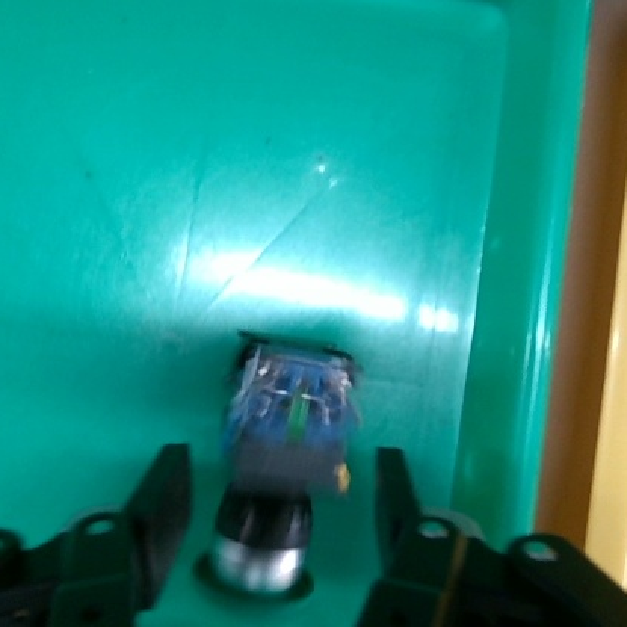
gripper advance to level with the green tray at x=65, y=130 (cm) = 5.8
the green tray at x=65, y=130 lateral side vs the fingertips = left
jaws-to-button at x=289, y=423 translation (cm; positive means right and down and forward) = (0.1, -1.8, -0.3)
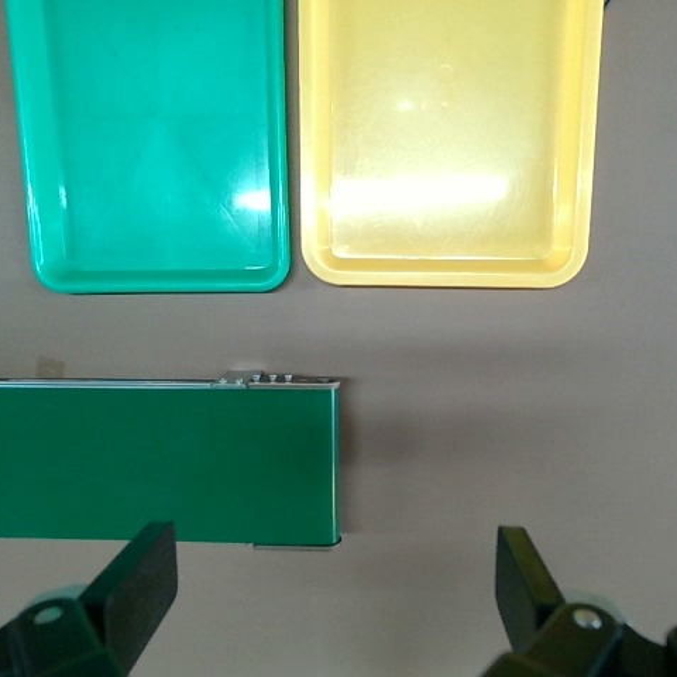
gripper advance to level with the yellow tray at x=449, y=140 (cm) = 37.7
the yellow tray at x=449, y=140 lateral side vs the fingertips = right
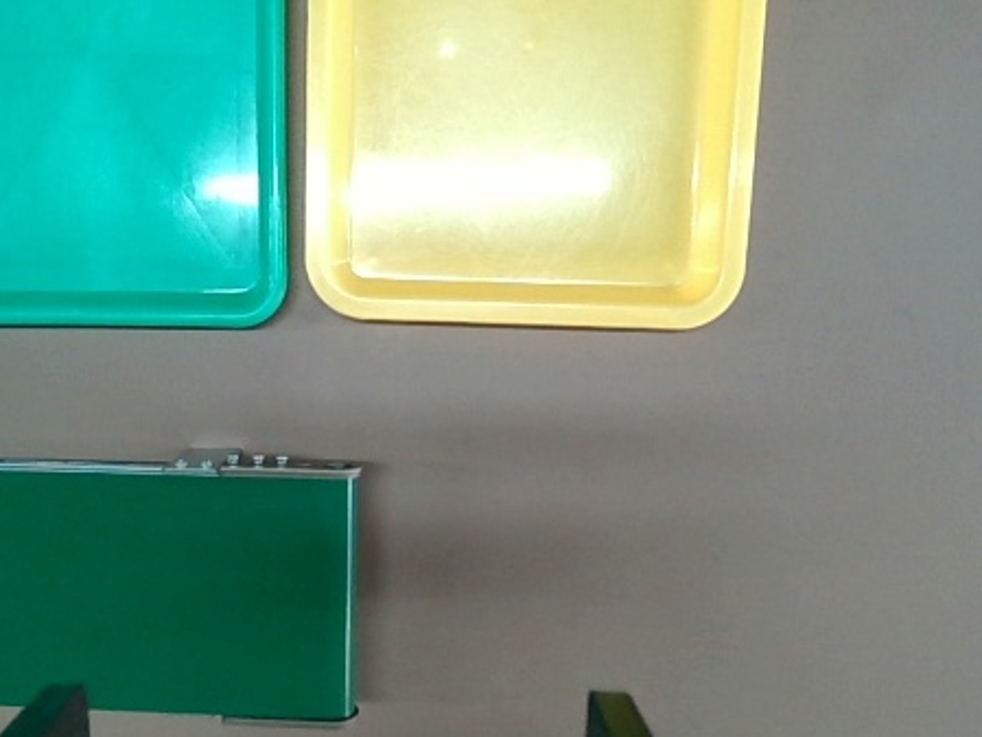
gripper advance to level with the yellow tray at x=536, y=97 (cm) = 38.2
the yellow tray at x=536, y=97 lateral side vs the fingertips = right
